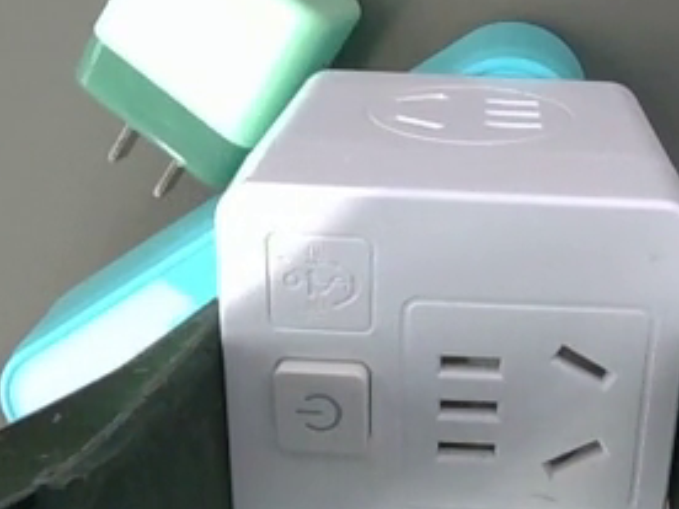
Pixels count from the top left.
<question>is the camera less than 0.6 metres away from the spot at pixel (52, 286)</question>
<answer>yep</answer>
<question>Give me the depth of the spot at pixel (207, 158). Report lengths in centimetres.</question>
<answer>Roughly 19.8 centimetres from the viewpoint.</answer>
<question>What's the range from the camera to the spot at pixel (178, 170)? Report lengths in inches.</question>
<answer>I'd say 9.1 inches.</answer>
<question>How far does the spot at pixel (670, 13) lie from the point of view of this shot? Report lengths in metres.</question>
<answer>0.177 metres from the camera.</answer>
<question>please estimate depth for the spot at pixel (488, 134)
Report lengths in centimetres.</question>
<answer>Around 13.1 centimetres.</answer>
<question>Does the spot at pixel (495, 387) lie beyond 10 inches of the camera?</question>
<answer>nope</answer>
